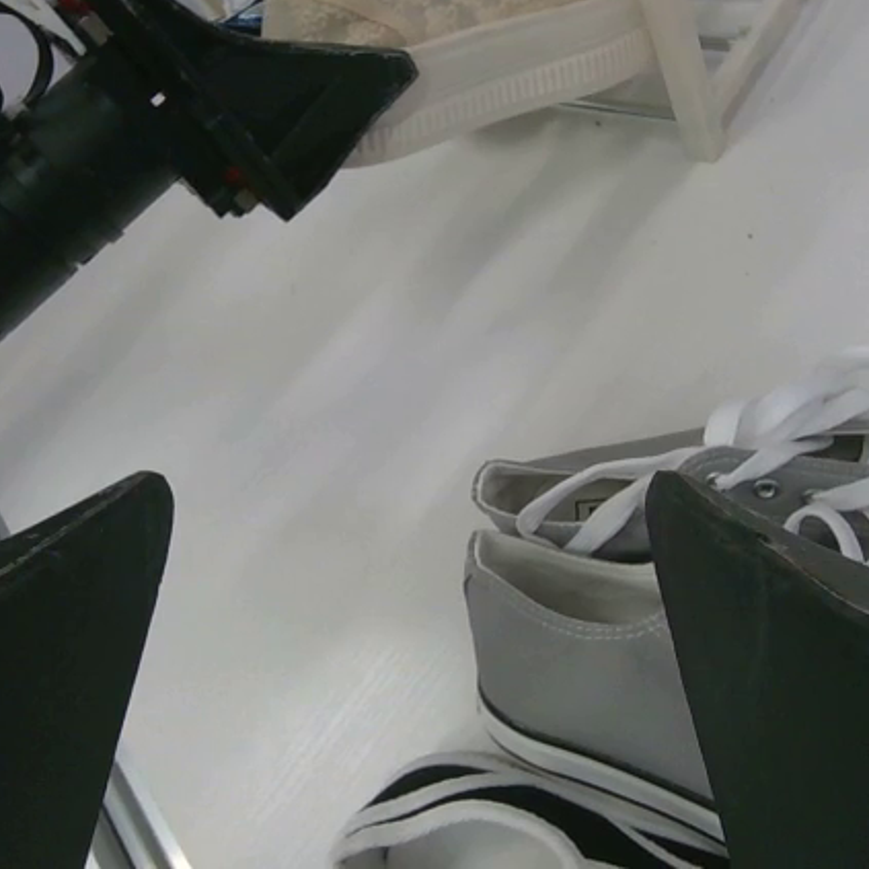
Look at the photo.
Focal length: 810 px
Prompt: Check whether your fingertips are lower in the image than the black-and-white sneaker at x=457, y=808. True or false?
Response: False

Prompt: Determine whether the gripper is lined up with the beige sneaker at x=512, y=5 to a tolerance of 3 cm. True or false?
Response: False

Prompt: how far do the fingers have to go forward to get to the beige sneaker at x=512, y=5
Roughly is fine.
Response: 27 cm

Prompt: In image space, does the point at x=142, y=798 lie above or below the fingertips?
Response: Below

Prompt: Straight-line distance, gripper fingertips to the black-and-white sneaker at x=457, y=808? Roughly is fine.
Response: 17 cm

